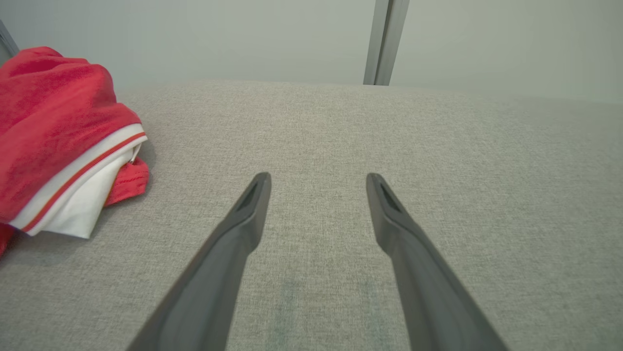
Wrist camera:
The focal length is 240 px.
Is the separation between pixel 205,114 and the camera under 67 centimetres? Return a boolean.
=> True
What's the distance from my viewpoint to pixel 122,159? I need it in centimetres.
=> Roughly 18.5 centimetres.
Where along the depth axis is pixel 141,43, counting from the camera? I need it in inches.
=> Roughly 24.1 inches.
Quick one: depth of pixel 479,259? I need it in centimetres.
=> Roughly 16.0 centimetres.
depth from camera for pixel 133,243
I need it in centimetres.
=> Roughly 16.4 centimetres.
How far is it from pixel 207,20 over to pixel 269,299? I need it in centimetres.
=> Roughly 66.9 centimetres.
